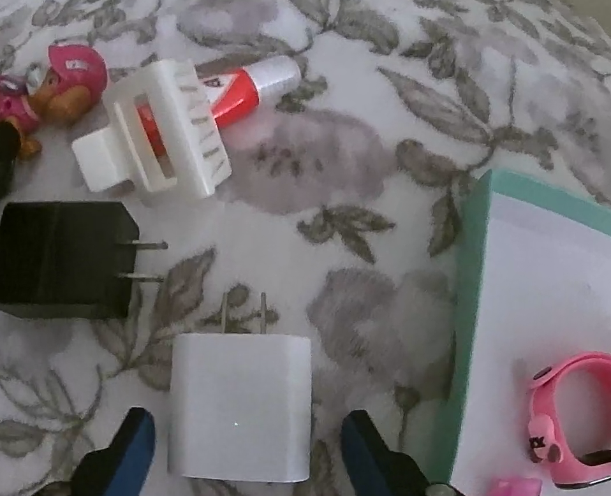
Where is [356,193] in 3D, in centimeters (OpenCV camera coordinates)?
(2.0, -2.2, 15.4)

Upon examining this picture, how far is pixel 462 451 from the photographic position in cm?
11.6

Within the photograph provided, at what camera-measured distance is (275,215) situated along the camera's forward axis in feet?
0.492

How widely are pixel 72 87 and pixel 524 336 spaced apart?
0.722ft

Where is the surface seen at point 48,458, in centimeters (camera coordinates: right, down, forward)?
(-9.7, 7.8, 11.0)

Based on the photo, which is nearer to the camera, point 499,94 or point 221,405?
point 221,405

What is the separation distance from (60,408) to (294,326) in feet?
0.312

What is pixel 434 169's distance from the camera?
0.523 ft

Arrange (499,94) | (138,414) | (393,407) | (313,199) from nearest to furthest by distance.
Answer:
(138,414) < (393,407) < (313,199) < (499,94)

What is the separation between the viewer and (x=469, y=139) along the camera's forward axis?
0.167m

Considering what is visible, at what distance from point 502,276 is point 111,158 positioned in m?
0.154

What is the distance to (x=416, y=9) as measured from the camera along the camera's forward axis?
208 mm

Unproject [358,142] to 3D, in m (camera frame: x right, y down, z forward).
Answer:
(0.023, -0.045, 0.163)

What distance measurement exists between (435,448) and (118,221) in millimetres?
131

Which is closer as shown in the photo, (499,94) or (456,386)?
(456,386)

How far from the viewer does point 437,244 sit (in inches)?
5.80

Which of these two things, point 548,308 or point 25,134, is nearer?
point 548,308

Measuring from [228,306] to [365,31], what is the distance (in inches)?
6.29

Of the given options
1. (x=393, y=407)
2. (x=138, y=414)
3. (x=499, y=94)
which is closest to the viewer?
(x=138, y=414)

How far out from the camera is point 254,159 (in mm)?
159

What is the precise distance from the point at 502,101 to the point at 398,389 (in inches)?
6.15

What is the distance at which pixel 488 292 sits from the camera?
0.451ft

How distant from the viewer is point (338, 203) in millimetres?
152
